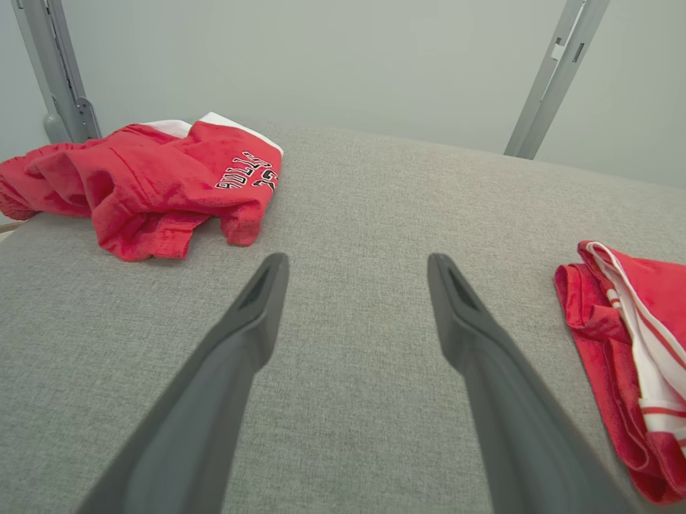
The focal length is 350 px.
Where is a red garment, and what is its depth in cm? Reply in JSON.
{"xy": [144, 179], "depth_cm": 23.5}
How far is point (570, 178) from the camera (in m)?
0.45
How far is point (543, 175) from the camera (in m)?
0.44
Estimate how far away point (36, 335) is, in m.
0.20
